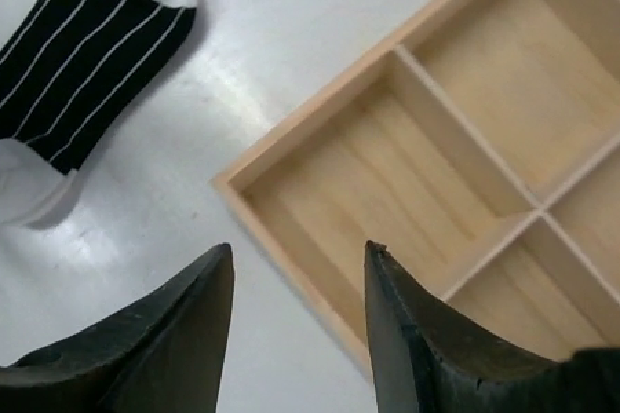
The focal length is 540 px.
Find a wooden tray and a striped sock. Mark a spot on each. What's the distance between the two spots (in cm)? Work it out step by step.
Wooden tray: pixel (535, 152), depth ~ 31.1 cm
Striped sock: pixel (113, 14), depth ~ 30.8 cm
Difference across the image ~ 25.4 cm
Depth difference = 31.1 - 30.8 = 0.3 cm
Distance = sqrt(difference across the image**2 + depth difference**2) = sqrt(25.4**2 + 0.3**2) = 25.4 cm
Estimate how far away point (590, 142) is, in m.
0.310
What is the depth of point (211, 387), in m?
0.120
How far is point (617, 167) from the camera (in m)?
0.310
